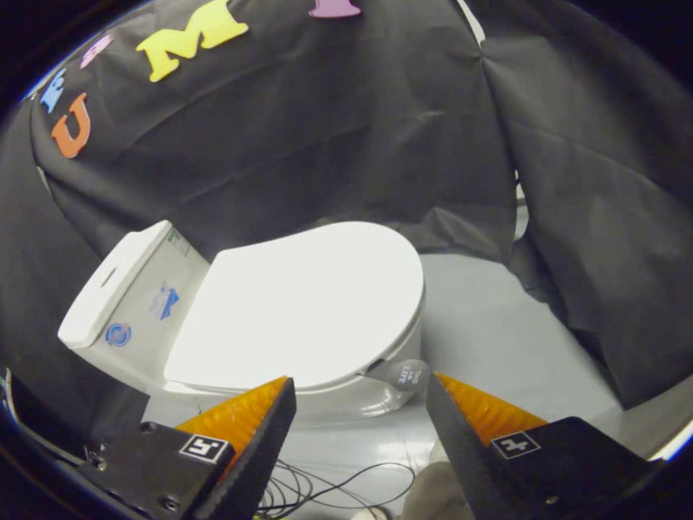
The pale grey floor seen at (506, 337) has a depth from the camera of 0.617 metres.
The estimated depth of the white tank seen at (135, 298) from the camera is 0.389 metres.
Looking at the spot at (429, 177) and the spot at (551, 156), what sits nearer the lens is the spot at (551, 156).
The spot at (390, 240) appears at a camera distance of 0.434 metres.
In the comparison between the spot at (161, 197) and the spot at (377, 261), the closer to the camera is the spot at (377, 261).
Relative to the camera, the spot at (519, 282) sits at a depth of 0.757 metres.
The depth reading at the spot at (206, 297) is 0.498 metres.
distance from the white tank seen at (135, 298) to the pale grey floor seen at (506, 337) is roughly 0.893 metres
